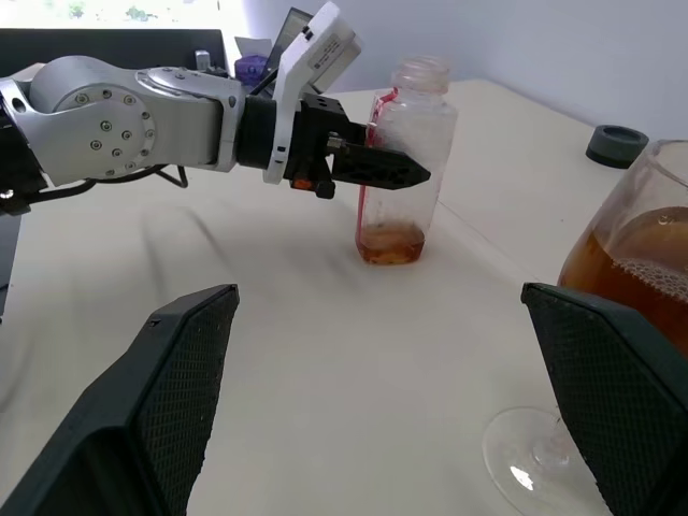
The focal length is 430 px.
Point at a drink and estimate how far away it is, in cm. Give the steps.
Pixel: (385, 244)
Edge pixels: (356, 243), (424, 243)
Apparent size = 424 - 356 = 68 px
Real size ≈ 6.0 cm
Depth = focal length * real size / apparent size = 430 * 6.0 / 68 = 37.9 cm
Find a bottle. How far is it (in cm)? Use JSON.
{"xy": [412, 118], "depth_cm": 29.2}
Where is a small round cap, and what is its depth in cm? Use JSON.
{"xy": [615, 145], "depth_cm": 55.0}
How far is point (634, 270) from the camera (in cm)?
14.2
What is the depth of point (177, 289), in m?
0.332
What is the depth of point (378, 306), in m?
0.334
